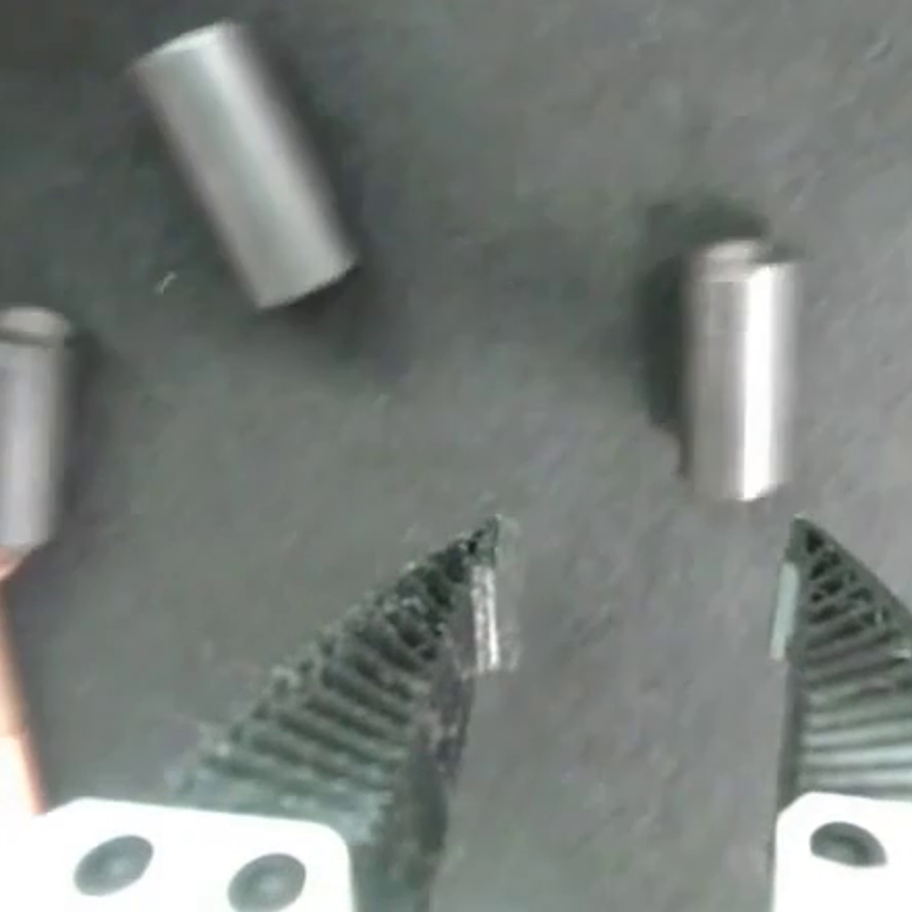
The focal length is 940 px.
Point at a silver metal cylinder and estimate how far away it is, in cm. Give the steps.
Position in the image: (741, 372)
Edge pixels: (736, 501), (744, 240)
Apparent span = √((744 − 736)² + (501 − 240)²) = 261 px
True span ≈ 3.9 cm
Distance from the camera = focal length × true span ÷ apparent span = 940 × 3.9 ÷ 261 = 14.0 cm
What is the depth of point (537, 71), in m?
0.14
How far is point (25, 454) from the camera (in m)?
0.14
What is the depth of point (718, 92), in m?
0.14
